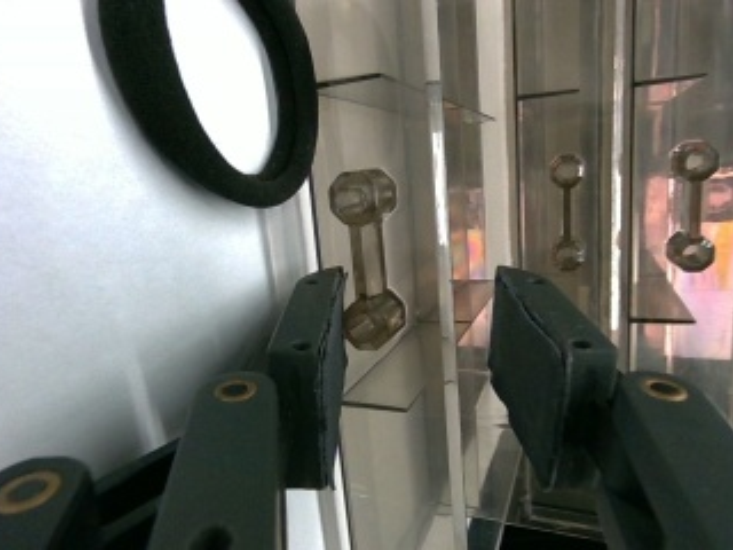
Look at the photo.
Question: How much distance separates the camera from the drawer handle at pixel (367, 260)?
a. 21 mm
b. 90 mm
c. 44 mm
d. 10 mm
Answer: b. 90 mm

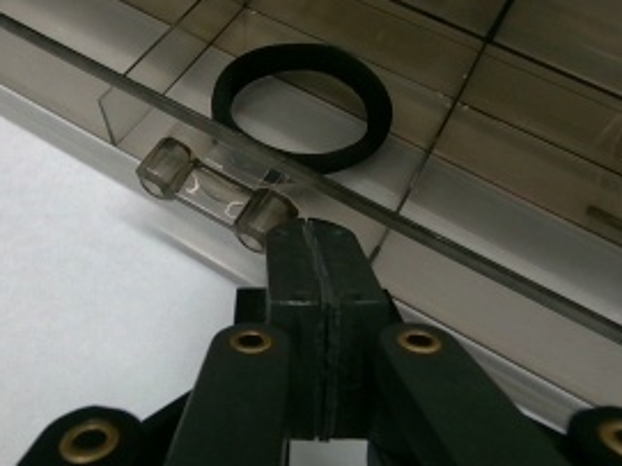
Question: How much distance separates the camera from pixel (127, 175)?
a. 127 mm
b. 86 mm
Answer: a. 127 mm

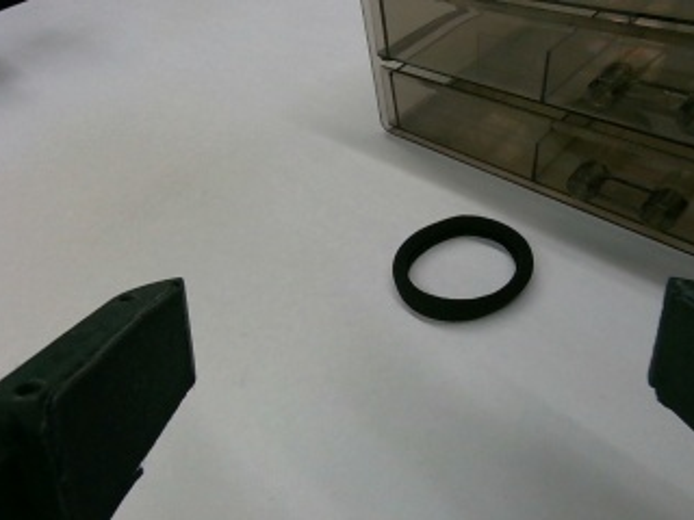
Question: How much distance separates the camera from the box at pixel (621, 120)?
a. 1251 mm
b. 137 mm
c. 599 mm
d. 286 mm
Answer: b. 137 mm

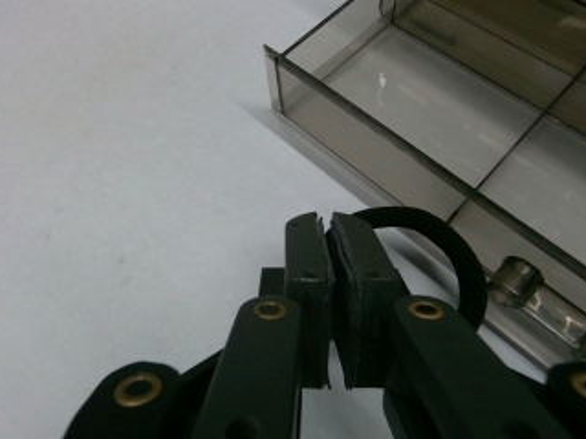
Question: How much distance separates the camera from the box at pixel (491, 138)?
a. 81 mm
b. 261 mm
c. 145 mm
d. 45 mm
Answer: c. 145 mm

